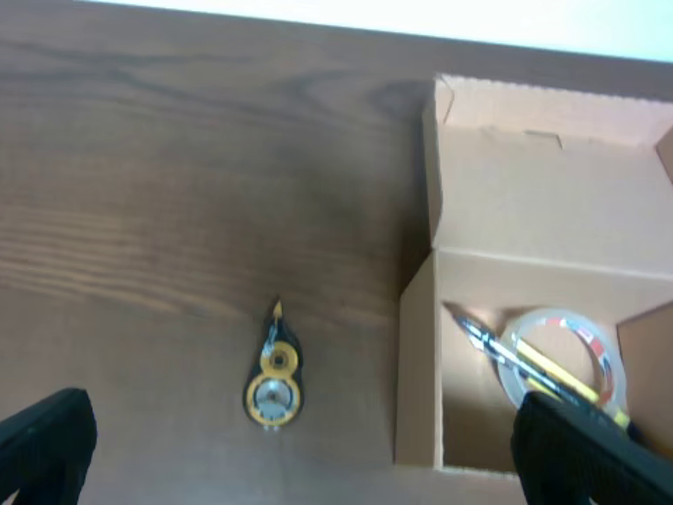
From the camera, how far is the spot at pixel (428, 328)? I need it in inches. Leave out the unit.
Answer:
11.8
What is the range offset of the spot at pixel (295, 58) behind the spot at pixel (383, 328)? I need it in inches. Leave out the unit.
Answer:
4.5
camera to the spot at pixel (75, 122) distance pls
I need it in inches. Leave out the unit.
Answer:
16.9
